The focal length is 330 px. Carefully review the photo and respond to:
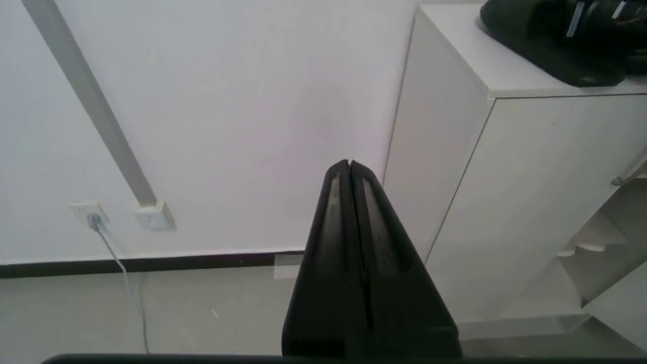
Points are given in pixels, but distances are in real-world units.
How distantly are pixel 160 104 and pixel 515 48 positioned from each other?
538 mm

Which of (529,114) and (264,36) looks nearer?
(529,114)

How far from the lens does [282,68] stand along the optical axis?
0.543 meters

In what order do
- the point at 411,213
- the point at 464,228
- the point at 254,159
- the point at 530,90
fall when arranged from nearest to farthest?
the point at 530,90
the point at 464,228
the point at 411,213
the point at 254,159

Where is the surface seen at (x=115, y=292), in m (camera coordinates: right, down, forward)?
(-0.568, 0.292, 0.913)

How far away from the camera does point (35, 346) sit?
0.829 metres

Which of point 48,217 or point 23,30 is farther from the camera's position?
point 48,217

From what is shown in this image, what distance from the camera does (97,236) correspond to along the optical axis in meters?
0.834

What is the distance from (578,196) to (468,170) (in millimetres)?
185

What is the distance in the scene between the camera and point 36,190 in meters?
0.710

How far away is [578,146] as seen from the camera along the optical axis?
354 millimetres

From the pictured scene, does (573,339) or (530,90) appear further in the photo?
(573,339)

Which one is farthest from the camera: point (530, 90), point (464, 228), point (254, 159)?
point (254, 159)

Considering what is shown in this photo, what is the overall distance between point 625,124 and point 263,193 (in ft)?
2.031

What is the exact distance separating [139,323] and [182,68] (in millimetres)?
691

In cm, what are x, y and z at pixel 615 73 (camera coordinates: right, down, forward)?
(27.0, -10.5, 29.9)

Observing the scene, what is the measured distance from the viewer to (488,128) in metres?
0.324

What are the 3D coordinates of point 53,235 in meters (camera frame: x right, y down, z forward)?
(-0.668, 0.119, 0.821)

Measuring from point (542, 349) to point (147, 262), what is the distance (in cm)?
108.4

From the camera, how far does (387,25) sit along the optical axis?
505 mm

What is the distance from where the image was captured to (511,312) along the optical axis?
782 mm

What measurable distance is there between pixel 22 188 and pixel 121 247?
25.6 centimetres

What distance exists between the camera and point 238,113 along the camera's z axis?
598mm
